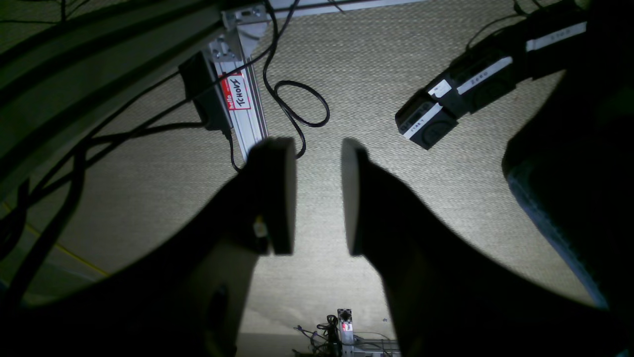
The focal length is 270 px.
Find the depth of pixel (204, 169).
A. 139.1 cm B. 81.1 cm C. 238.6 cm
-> B
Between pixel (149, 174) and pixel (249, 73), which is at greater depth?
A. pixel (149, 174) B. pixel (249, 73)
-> A
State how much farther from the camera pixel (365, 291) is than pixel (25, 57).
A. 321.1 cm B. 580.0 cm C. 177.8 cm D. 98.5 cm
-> D
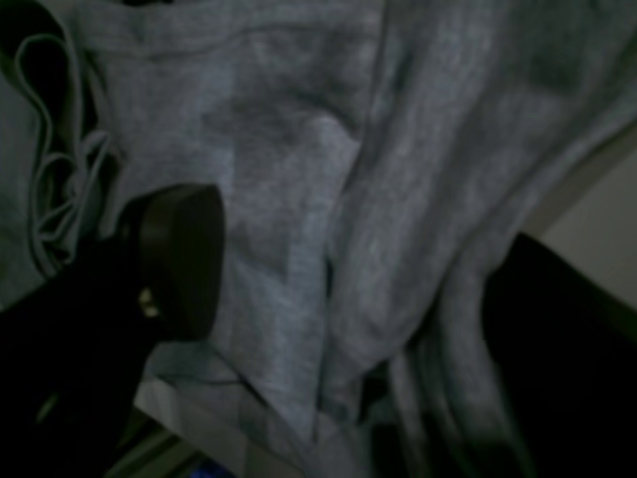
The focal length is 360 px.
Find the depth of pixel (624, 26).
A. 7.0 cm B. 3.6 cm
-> A
